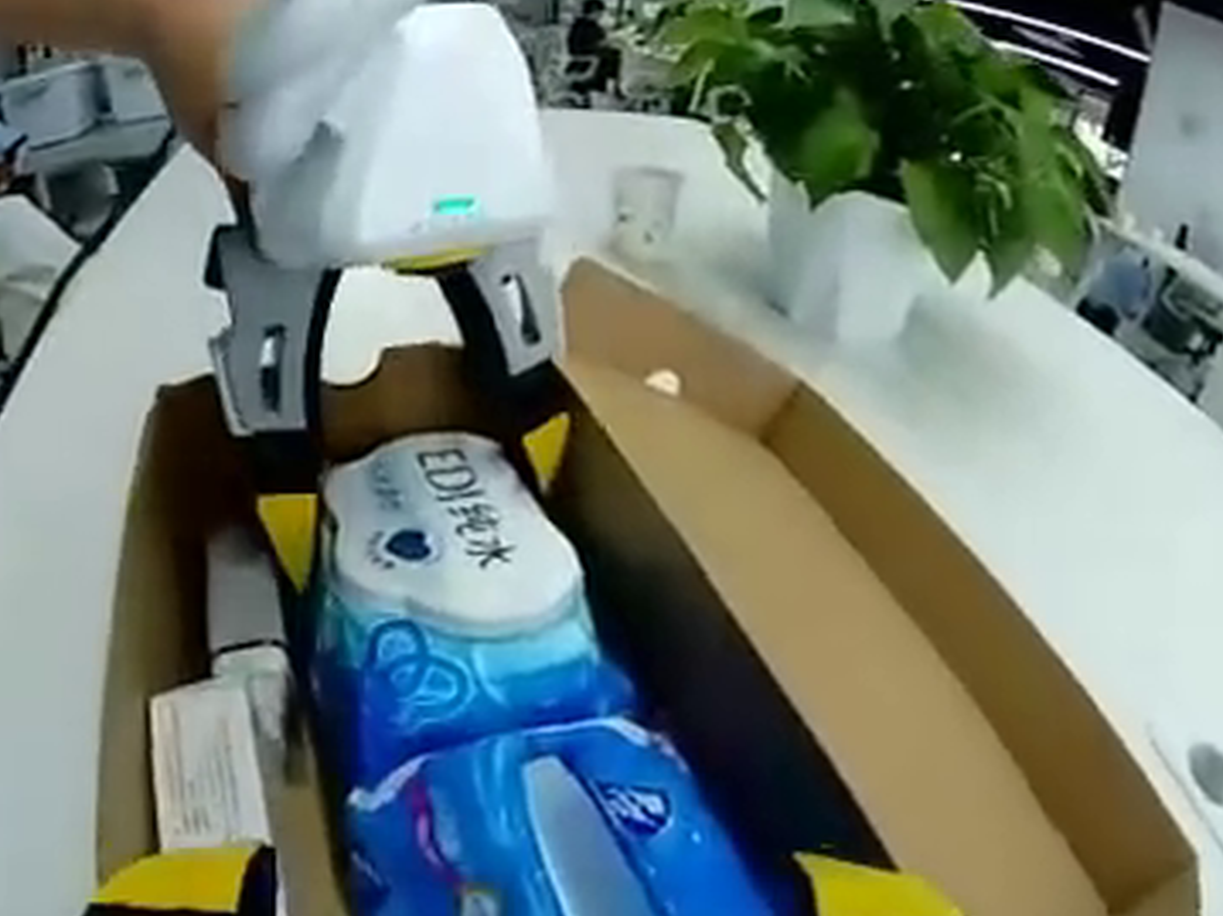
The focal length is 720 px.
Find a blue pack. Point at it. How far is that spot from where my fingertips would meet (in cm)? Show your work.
Where the fingertips would meet: pixel (585, 816), depth ≈ 12.8 cm
Blue pack: pixel (451, 621), depth ≈ 20.0 cm
Forward = object depth − fingertip depth = 20.0 − 12.8 = 7.2 cm
Right of the fingertips ≈ -3.2 cm
Down from the fingertips ≈ -2.8 cm
Distance = √(forward² + right² + down²) = √(7.2² + (-3.2)² + (-2.8)²) = 8.4 cm
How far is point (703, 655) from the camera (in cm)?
18.8
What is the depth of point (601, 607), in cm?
23.0
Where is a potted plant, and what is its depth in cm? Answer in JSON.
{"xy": [914, 144], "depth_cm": 39.0}
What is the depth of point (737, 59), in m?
0.449
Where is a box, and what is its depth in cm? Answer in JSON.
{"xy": [860, 696], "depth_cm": 18.2}
